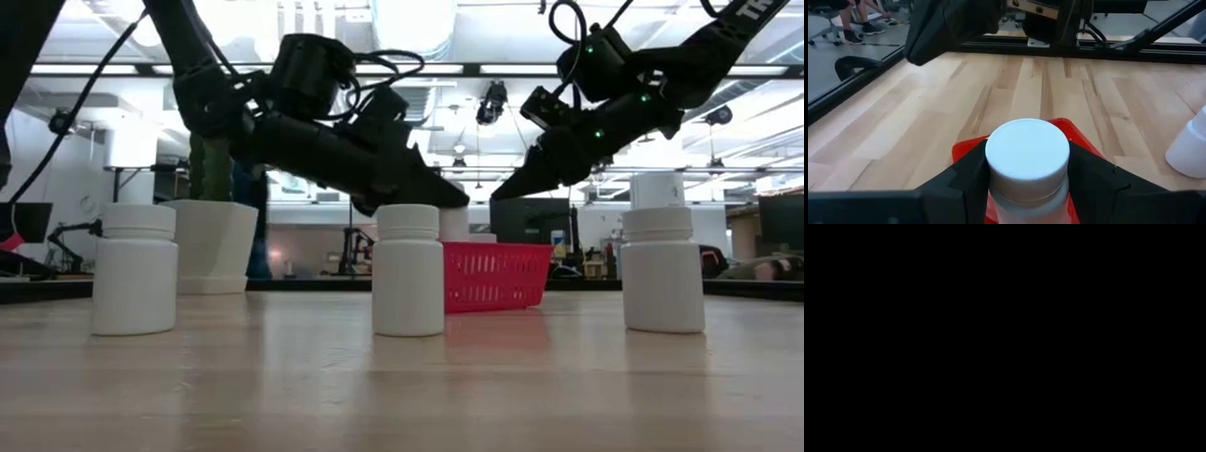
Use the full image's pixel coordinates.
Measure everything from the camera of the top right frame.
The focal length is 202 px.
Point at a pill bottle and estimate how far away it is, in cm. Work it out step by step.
Pixel: (1027, 163)
Edge pixels: (990, 172), (1066, 170)
Size in the image = √((1066 − 990)² + (172 − 170)²) = 76 px
Actual size ≈ 3.0 cm
Distance from the camera = focal length × actual size ÷ size in the image = 202 × 3.0 ÷ 76 = 8.0 cm
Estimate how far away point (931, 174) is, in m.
0.215
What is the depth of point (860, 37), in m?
3.039
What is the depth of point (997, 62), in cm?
43.4
